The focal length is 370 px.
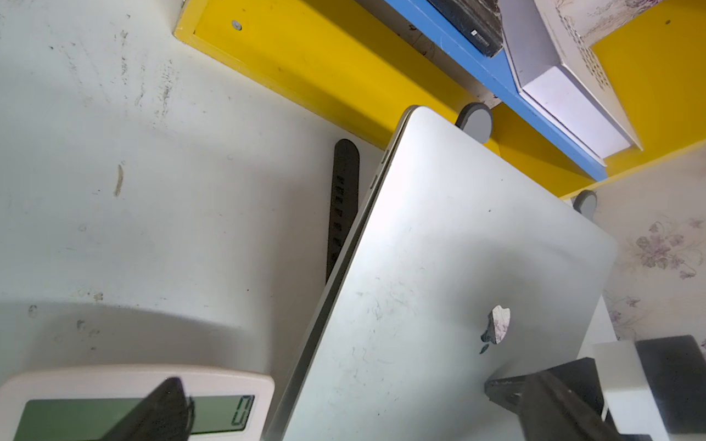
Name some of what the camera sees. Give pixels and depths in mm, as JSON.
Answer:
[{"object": "black stand strip", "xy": [344, 200], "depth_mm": 351}, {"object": "small dark apple logo", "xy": [496, 332], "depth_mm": 287}]

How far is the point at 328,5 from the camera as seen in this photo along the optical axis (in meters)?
0.424

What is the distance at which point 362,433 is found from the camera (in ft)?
0.799

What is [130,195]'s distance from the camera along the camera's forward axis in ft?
0.783

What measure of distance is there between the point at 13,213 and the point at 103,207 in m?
0.040

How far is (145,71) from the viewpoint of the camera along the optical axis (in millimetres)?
269

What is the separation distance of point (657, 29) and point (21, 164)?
678 millimetres

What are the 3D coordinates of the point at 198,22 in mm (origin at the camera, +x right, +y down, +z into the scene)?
(-130, -157, 299)

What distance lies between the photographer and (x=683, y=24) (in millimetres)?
440

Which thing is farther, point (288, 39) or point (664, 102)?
point (664, 102)

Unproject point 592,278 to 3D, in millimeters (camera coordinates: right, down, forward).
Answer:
(222, 49, 344)

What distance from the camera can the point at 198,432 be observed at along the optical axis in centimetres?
19.4

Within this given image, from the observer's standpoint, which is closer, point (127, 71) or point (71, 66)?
point (71, 66)

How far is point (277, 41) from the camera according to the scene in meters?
0.351

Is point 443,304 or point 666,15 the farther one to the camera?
point 666,15

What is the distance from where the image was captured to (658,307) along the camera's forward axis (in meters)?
0.738

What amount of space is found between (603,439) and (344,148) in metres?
0.324

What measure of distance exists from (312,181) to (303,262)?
0.240 feet
